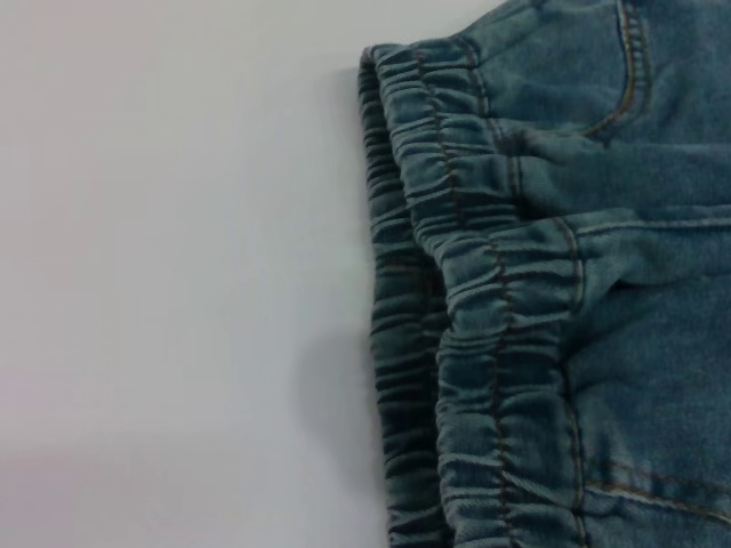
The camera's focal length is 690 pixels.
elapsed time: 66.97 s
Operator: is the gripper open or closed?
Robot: can't tell, no gripper in view
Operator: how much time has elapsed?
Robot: 66.97 s have elapsed.
Operator: Which of the ruffled waist seen at <481, 298> and point <388, 97> is the camera farther from?
Robot: Point <388, 97>
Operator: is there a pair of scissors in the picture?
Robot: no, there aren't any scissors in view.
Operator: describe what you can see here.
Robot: a blue denim garment with a gathered, stretchy waistband lies on the right side of a plain white surface. brown and lighter stitching runs along the waistband and seams, and the left side of the surface is empty.
